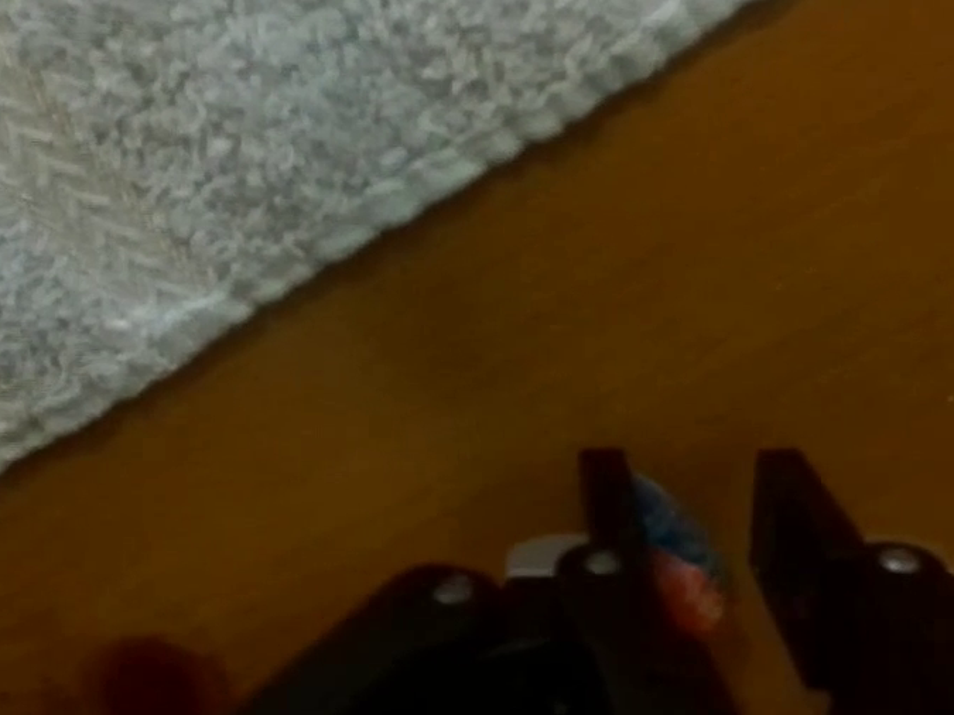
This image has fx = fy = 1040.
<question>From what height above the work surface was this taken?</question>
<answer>6.2 in</answer>
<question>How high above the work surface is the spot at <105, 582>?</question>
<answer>0.0 in</answer>
